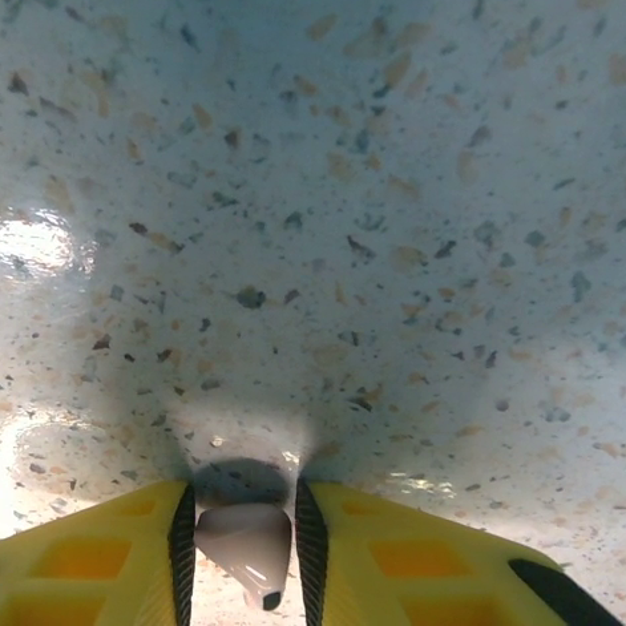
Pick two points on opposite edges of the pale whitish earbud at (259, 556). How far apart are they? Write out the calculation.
True size ≈ 1.3 cm
Edges: (209, 556), (289, 556)
Size in the image = 289 − 209 = 80 px
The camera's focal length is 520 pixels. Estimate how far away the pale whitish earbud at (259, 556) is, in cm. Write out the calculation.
Distance = focal length × true size / size in the image = 520 × 1.3 / 80 = 8.4 cm
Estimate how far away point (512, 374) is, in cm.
7.4
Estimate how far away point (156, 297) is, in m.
0.071
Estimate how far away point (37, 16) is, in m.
0.053
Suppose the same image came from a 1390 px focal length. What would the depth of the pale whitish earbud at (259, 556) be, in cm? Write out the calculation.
Distance = focal length × true size / size in the image = 1390 × 1.3 / 80 = 22.6 cm
